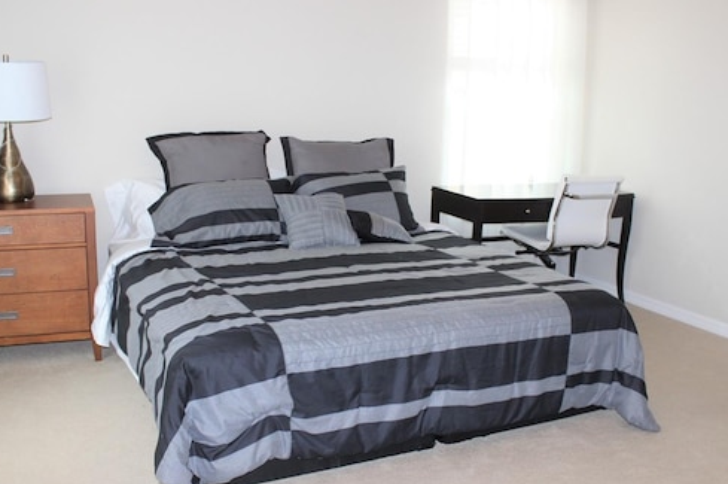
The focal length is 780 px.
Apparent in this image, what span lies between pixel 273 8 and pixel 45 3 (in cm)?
120

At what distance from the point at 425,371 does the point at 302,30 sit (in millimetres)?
2478

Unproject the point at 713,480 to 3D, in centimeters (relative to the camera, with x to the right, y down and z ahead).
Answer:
(123, 84, 276)

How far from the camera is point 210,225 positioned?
3.68 metres

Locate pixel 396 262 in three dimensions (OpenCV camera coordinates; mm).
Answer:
(146, 94, 3498)

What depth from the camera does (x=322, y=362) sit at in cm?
256

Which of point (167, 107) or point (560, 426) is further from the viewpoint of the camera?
point (167, 107)

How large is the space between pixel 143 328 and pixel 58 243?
40.1 inches

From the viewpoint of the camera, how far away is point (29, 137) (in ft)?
13.2

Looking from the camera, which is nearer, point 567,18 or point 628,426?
point 628,426

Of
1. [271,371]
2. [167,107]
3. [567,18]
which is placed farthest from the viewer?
[567,18]

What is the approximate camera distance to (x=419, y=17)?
187 inches

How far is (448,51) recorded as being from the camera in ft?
15.9

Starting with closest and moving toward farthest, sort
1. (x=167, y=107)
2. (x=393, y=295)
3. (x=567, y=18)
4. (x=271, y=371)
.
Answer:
(x=271, y=371), (x=393, y=295), (x=167, y=107), (x=567, y=18)

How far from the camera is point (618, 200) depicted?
15.6ft

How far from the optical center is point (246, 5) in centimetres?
431

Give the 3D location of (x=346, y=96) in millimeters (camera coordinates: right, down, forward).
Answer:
(-107, -870, 4651)

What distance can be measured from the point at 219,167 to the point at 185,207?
366 millimetres

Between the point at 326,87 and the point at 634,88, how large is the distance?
1927 millimetres

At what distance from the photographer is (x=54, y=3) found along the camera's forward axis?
3.94 m

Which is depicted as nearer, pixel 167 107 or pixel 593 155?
pixel 167 107

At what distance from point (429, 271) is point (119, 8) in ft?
7.16

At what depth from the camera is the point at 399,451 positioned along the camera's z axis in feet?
9.41
